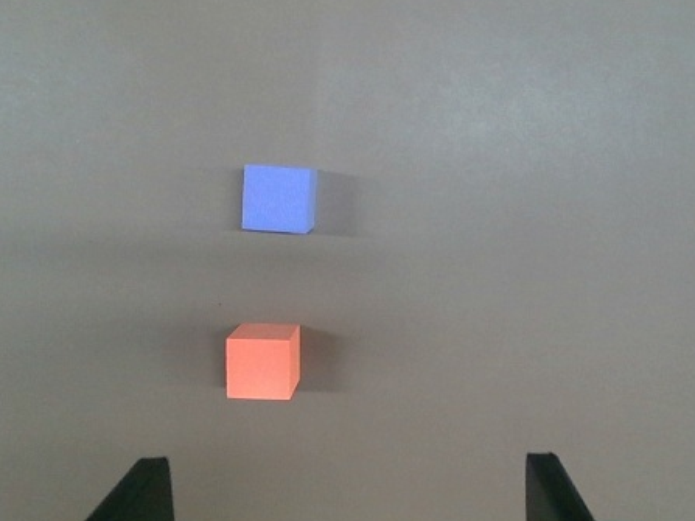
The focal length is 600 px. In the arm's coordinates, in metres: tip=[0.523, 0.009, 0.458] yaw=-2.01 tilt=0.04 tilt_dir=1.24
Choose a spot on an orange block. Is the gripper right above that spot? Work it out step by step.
Orange block: pixel (263, 363)
Going straight down, the gripper lands at: (392, 250)
Error right in the image ≈ -0.124 m
Error up in the image ≈ -0.100 m
Image right, in the arm's axes = (cos(yaw), sin(yaw)) = (cos(-2.01), sin(-2.01)) = (-0.425, -0.905)
Image up, in the arm's axes = (-sin(yaw), cos(yaw)) = (0.905, -0.425)
Move = error right · image right + error up · image up = -0.124 · (-0.425, -0.905) + (-0.100) · (0.905, -0.425) = (-0.038, 0.155) m
Goal = tip + move = (0.523, 0.009) + (-0.038, 0.155) = (0.485, 0.164) m
Distance to move = √((-0.038)² + 0.155²) = 0.160 m
Lined up (within 0.02 m)? 0.160 ≥ 0.02, so no
